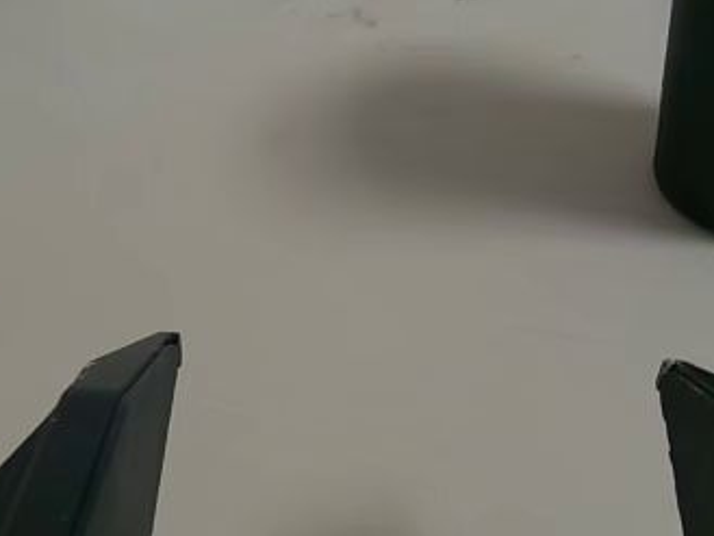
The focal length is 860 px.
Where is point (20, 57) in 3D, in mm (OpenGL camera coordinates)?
(-126, 79, -326)

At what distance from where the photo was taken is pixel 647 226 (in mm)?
228

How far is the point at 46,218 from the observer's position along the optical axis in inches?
10.02

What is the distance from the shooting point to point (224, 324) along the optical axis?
0.710ft

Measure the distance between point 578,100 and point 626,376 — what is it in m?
0.111

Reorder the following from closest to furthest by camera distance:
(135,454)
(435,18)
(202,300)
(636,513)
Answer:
(135,454) → (636,513) → (202,300) → (435,18)

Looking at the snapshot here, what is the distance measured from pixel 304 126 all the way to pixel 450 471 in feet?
0.444

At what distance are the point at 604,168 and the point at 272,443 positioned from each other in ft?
0.415

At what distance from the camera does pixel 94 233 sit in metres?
0.247

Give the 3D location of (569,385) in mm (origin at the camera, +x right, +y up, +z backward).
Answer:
(48, -27, -193)

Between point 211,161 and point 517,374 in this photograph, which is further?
point 211,161

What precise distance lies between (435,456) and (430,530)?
0.018 m

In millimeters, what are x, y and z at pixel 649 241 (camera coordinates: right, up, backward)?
(76, 6, -224)

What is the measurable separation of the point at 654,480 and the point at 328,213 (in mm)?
115

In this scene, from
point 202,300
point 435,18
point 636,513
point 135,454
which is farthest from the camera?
point 435,18

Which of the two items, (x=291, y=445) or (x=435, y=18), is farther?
(x=435, y=18)

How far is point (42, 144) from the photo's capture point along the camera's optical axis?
283 mm

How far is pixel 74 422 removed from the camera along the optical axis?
9.8cm

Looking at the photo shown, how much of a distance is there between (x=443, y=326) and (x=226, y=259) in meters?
0.064

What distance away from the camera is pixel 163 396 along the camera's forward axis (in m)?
0.121

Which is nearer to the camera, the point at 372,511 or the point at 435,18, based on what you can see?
the point at 372,511

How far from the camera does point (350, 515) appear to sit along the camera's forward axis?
173 millimetres

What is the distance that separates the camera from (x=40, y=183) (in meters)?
0.267
